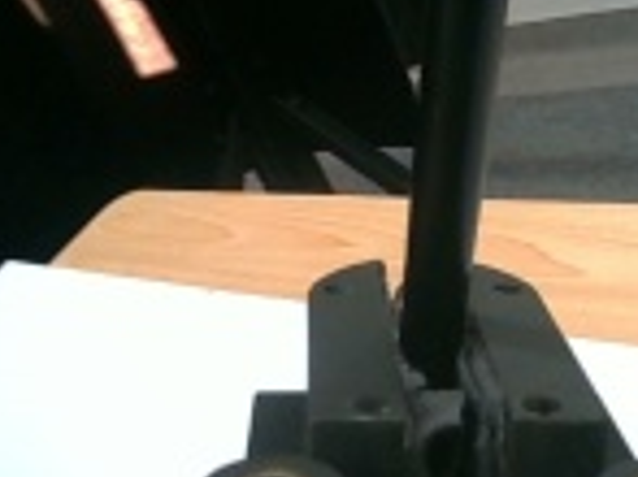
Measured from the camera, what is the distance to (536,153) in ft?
5.121

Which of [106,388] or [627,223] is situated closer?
[627,223]

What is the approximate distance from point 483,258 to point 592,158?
1.119 meters

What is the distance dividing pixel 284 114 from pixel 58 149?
359mm

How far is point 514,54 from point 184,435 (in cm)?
151.7

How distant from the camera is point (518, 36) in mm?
1772

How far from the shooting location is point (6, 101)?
1329 mm

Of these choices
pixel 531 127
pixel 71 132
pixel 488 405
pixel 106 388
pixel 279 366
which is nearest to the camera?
pixel 488 405

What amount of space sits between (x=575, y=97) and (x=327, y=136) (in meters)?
0.464

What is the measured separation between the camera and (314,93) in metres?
1.493

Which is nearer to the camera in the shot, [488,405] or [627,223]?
[488,405]

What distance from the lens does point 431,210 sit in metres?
0.090

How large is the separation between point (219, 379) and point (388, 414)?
343 mm

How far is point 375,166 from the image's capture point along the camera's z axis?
1.475 meters

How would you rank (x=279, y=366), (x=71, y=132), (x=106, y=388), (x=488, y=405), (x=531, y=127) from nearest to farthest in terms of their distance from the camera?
(x=488, y=405)
(x=279, y=366)
(x=106, y=388)
(x=71, y=132)
(x=531, y=127)

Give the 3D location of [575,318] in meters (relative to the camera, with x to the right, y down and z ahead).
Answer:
(0.104, 0.033, 0.380)

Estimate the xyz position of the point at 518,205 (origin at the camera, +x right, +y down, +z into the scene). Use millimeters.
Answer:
(96, -15, 456)

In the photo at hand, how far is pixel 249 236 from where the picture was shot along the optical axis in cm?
54.3

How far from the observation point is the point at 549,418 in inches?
2.99

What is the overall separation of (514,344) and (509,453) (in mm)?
16

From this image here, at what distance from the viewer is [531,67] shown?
1.753 metres

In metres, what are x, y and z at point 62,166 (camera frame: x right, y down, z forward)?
(-0.374, -0.103, 1.396)

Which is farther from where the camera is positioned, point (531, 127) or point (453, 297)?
point (531, 127)
